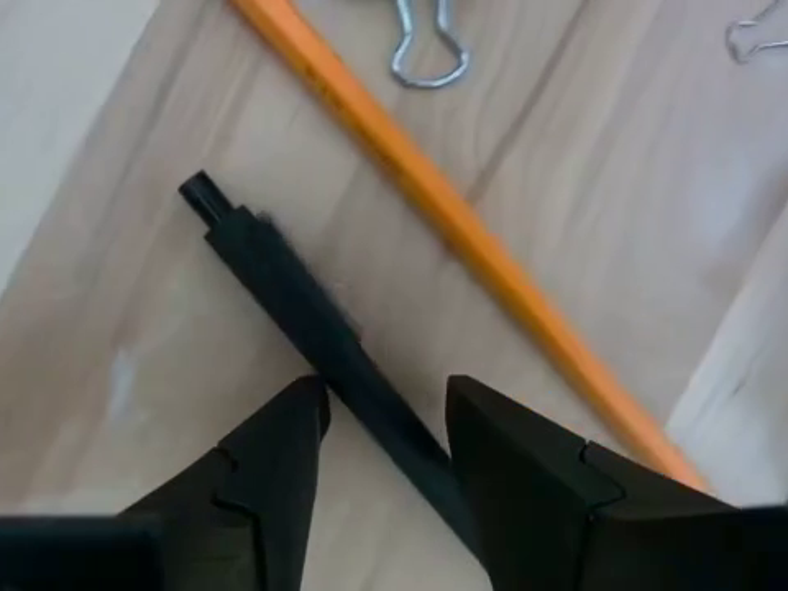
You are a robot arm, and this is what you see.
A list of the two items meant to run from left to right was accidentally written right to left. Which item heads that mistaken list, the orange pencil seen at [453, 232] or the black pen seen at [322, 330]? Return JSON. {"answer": "the orange pencil"}
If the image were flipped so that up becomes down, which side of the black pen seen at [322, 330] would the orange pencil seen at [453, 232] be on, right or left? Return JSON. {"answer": "right"}
